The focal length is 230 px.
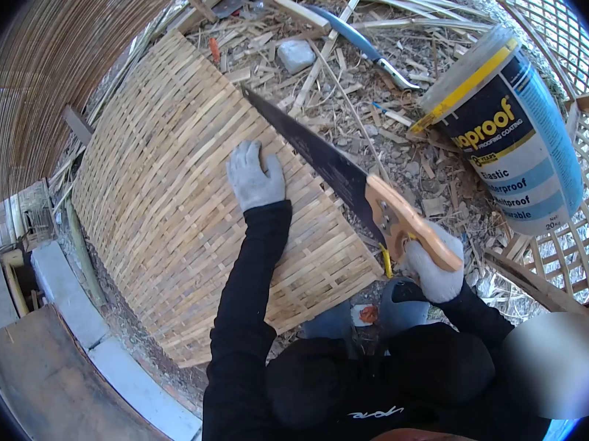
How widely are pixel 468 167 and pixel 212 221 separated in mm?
667

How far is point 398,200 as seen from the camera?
26.8 cm

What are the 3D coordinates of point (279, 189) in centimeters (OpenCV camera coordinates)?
(-3.1, -6.1, 44.9)

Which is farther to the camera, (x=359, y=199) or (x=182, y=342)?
(x=182, y=342)

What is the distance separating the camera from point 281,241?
458 millimetres

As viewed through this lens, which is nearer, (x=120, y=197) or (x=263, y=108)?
(x=263, y=108)

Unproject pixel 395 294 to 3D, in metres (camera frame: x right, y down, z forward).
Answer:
(0.253, 0.186, 0.504)

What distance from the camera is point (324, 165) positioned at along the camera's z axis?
14.89 inches

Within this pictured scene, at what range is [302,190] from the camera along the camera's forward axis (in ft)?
1.529

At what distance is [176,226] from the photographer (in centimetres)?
56.4

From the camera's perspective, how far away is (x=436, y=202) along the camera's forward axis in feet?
1.510

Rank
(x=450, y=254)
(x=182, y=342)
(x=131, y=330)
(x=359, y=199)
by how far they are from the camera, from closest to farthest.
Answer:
(x=450, y=254), (x=359, y=199), (x=182, y=342), (x=131, y=330)

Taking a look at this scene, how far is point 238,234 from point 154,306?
0.517 meters

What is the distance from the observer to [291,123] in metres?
0.381

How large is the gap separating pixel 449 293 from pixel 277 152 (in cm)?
41.3

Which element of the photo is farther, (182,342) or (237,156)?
(182,342)

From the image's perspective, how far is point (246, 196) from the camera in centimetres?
44.1

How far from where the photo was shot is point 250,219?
453mm

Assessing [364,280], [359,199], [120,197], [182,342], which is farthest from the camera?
[182,342]

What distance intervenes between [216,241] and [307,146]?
1.038ft

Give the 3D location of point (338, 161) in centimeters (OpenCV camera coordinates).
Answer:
(6.7, -9.1, 33.5)

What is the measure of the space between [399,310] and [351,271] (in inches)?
7.01

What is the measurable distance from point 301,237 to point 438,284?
0.298 meters
